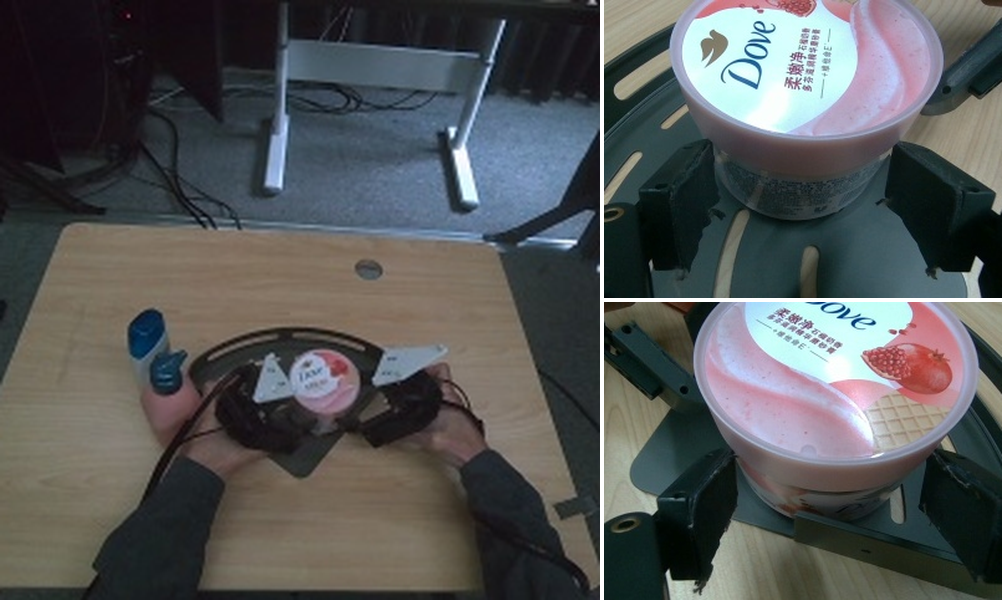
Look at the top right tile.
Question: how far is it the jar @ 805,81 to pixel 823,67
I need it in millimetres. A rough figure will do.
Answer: 7 millimeters

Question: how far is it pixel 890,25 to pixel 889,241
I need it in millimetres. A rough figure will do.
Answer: 100 millimeters

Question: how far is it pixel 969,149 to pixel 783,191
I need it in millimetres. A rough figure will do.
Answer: 134 millimeters

